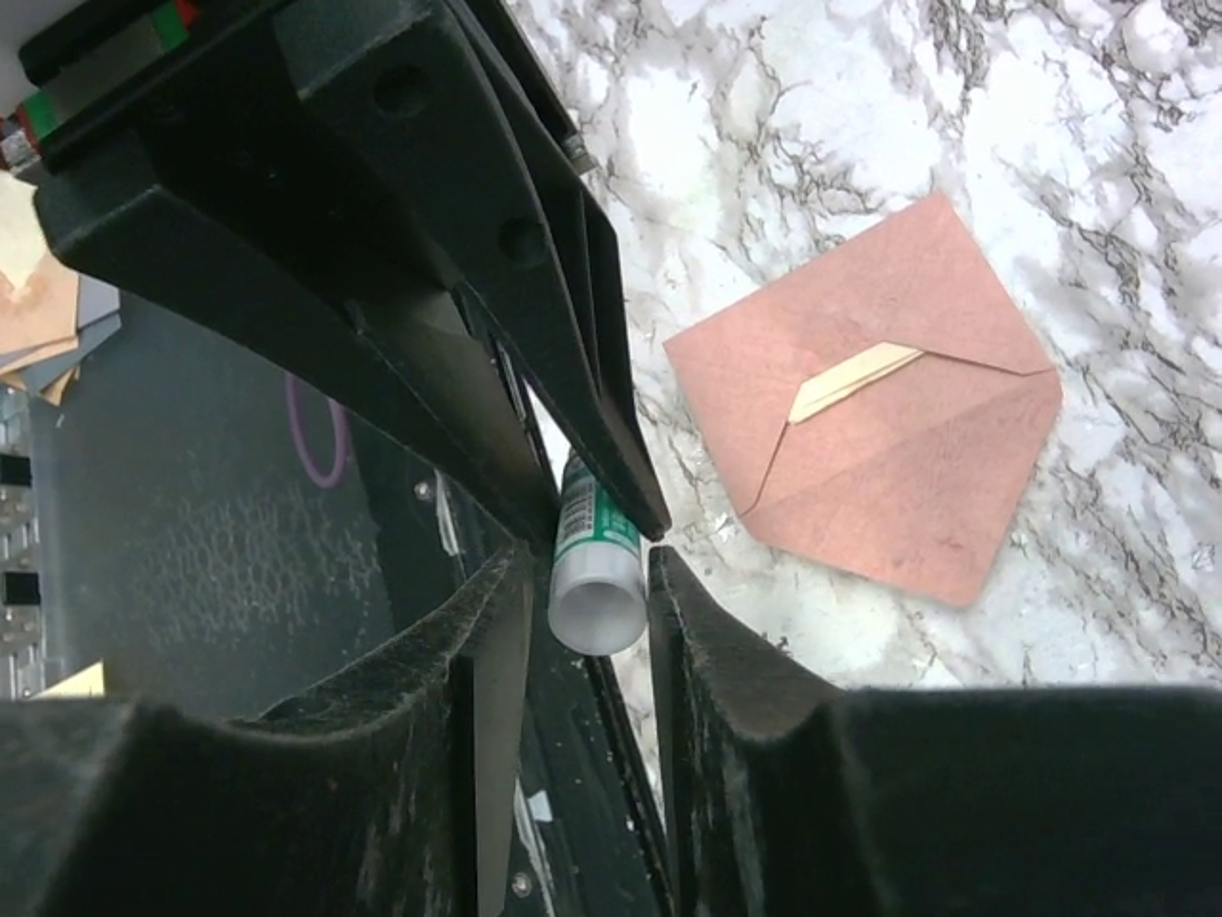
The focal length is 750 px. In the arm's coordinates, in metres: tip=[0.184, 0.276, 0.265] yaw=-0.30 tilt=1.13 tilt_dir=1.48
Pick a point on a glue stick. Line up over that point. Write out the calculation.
Glue stick: at (596, 612)
Going straight down, the gripper lands at: (587, 562)
Gap right in the image ≈ 0.002 m
Gap up in the image ≈ -0.010 m
Image right, in the arm's axes = (cos(yaw), sin(yaw)) = (cos(-0.30), sin(-0.30)) = (0.955, -0.296)
Image up, in the arm's axes = (-sin(yaw), cos(yaw)) = (0.296, 0.955)
Move = gap right × image right + gap up × image up = 0.002 × (0.955, -0.296) + (-0.010) × (0.296, 0.955) = (-0.001, -0.010) m
Target = tip + move = (0.184, 0.276) + (-0.001, -0.010) = (0.183, 0.266) m
Length of the move = √((-0.001)² + (-0.010)²) = 0.010 m
Already lined up (within 0.02 m)? 0.010 < 0.02, so yes
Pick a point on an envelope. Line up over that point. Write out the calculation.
Envelope: at (892, 478)
Going straight down, the gripper lands at: (587, 562)
Gap right in the image ≈ 0.040 m
Gap up in the image ≈ 0.056 m
Image right, in the arm's axes = (cos(yaw), sin(yaw)) = (cos(-0.30), sin(-0.30)) = (0.955, -0.296)
Image up, in the arm's axes = (-sin(yaw), cos(yaw)) = (0.296, 0.955)
Move = gap right × image right + gap up × image up = 0.040 × (0.955, -0.296) + 0.056 × (0.296, 0.955) = (0.055, 0.042) m
Target = tip + move = (0.184, 0.276) + (0.055, 0.042) = (0.239, 0.318) m
Length of the move = √(0.055² + 0.042²) = 0.069 m
Already lined up (within 0.02 m)? 0.069 ≥ 0.02, so no
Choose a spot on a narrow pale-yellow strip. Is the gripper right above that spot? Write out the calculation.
Narrow pale-yellow strip: at (881, 362)
Going straight down, the gripper lands at: (587, 562)
Gap right in the image ≈ 0.040 m
Gap up in the image ≈ 0.116 m
Image right, in the arm's axes = (cos(yaw), sin(yaw)) = (cos(-0.30), sin(-0.30)) = (0.955, -0.296)
Image up, in the arm's axes = (-sin(yaw), cos(yaw)) = (0.296, 0.955)
Move = gap right × image right + gap up × image up = 0.040 × (0.955, -0.296) + 0.116 × (0.296, 0.955) = (0.073, 0.099) m
Target = tip + move = (0.184, 0.276) + (0.073, 0.099) = (0.257, 0.375) m
Length of the move = √(0.073² + 0.099²) = 0.123 m
Lined up (within 0.02 m)? 0.123 ≥ 0.02, so no
